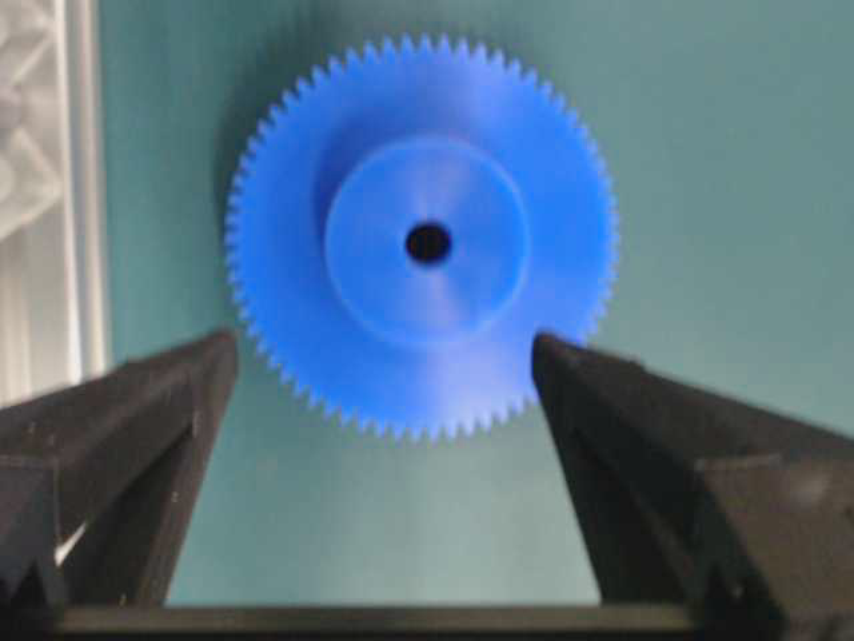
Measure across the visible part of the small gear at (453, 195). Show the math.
Physical span: about 9.2 cm
Edges: (285, 381), (550, 88)
Span in the image = sqrt((550 - 285)^2 + (381 - 88)^2) = 395 px
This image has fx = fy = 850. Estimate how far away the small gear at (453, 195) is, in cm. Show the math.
Depth = focal length * physical span / span in the image = 850 * 9.2 / 395 = 19.8 cm
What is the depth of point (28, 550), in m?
0.089
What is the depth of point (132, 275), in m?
0.216
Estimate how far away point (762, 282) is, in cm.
22.6
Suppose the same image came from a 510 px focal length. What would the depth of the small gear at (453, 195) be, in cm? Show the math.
Depth = focal length * physical span / span in the image = 510 * 9.2 / 395 = 11.9 cm
